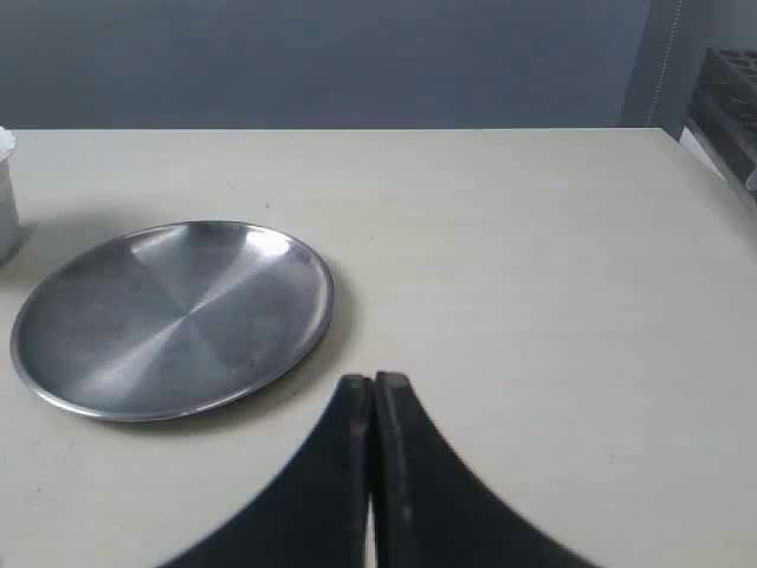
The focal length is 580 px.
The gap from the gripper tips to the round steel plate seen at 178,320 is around 30.4 centimeters.
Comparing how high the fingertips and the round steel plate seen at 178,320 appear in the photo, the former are lower.
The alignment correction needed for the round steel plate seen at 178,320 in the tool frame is 13.0 centimeters left and 10.3 centimeters down.
